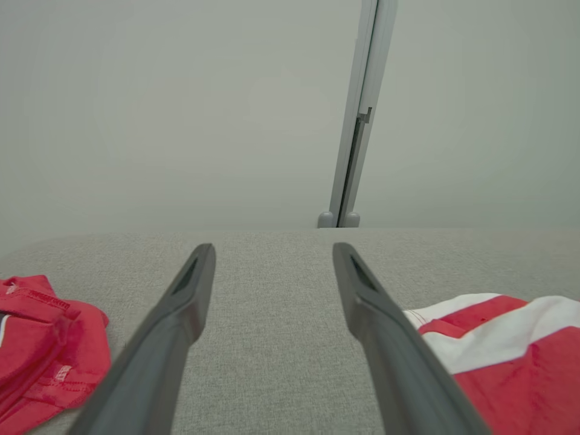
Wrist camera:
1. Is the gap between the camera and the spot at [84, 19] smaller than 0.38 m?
no
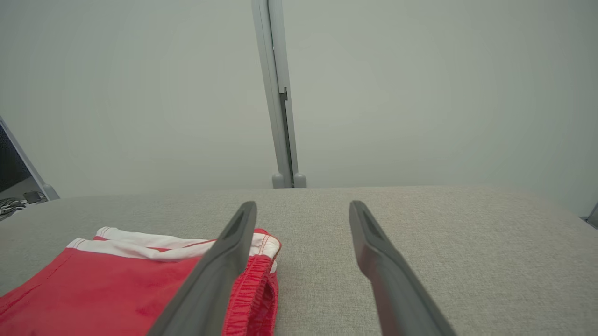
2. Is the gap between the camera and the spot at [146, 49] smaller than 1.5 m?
yes
